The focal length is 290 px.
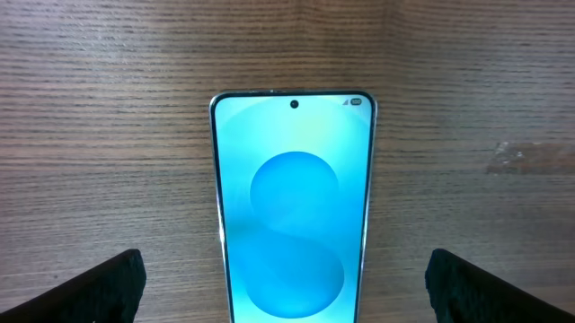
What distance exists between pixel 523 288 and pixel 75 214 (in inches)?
10.12

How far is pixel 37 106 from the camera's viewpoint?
0.395 ft

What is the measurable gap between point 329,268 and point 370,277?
2.9 centimetres

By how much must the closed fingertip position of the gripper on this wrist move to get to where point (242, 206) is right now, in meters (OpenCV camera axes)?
(-0.021, -0.013, 0.042)

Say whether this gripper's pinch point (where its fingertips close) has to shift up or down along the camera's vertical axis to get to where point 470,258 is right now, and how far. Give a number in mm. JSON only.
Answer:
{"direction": "down", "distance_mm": 23}

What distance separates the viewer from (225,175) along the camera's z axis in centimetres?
13.2

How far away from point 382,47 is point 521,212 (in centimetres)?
12.4

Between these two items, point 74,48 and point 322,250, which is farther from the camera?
point 322,250

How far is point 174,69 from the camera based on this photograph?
0.121 m

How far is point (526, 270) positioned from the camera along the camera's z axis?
0.175 m

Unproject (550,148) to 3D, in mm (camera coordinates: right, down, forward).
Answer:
(137, -7, 150)

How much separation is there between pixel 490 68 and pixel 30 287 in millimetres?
249

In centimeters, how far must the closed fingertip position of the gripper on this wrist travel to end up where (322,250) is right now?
5.8

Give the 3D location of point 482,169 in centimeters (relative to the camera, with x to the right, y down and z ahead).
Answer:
(10.1, 0.4, 15.0)

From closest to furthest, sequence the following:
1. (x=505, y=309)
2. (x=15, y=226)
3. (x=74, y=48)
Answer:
(x=505, y=309)
(x=74, y=48)
(x=15, y=226)

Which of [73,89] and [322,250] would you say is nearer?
[73,89]

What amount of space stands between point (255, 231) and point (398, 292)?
96mm

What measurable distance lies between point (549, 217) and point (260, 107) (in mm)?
175

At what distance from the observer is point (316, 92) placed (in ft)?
0.420

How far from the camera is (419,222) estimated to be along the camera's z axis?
6.17 inches

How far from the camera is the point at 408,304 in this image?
0.175 metres

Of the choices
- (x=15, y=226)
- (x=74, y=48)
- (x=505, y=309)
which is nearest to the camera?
(x=505, y=309)

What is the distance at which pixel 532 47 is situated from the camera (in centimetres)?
13.3

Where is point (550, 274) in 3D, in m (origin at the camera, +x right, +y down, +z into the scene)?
(0.162, 0.070, 0.178)

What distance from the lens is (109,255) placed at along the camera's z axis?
0.145 m

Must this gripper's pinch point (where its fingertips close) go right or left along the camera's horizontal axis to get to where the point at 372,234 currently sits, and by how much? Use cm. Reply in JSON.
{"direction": "right", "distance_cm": 4.6}
